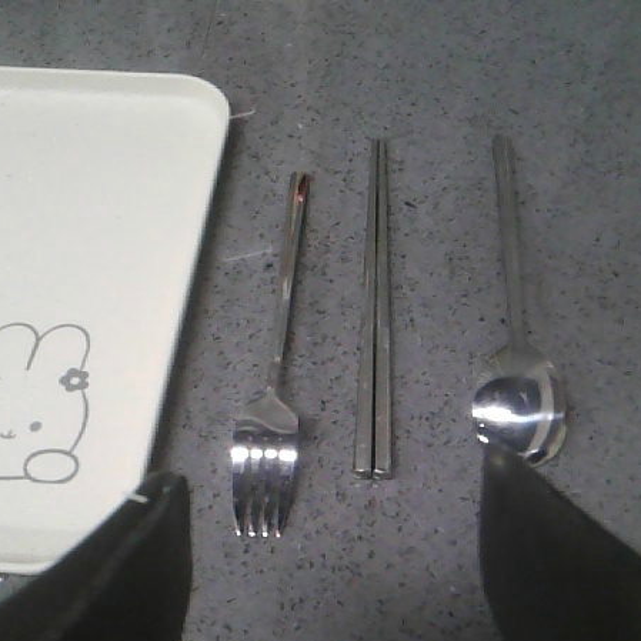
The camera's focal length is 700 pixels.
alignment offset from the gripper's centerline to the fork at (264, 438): left 2.7 centimetres / down 6.5 centimetres
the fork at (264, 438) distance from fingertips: 15.7 centimetres
